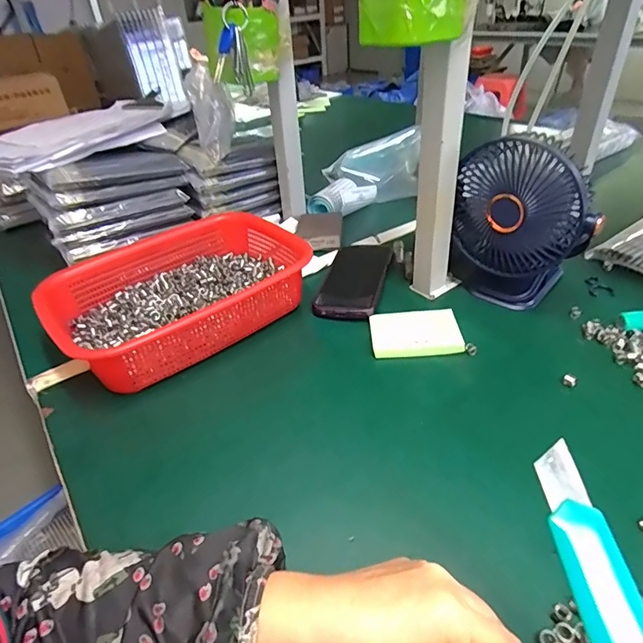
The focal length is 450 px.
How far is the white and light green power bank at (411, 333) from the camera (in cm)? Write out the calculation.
Edges: (370, 338), (460, 330)
Physical span across the view: about 10.1 cm
Apparent span = sqrt((460 - 370)^2 + (338 - 330)^2) = 90 px
Distance = focal length * physical span / apparent span = 450 * 10.1 / 90 = 50.5 cm
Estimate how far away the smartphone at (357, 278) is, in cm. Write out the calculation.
Edges: (314, 314), (390, 247)
Physical span across the view: about 13.7 cm
Apparent span = sqrt((390 - 314)^2 + (314 - 247)^2) = 101 px
Distance = focal length * physical span / apparent span = 450 * 13.7 / 101 = 61.0 cm
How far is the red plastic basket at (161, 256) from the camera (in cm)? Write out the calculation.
Edges: (54, 344), (311, 247)
Physical span across the view: about 33.6 cm
Apparent span = sqrt((311 - 54)^2 + (344 - 247)^2) = 275 px
Distance = focal length * physical span / apparent span = 450 * 33.6 / 275 = 55.0 cm
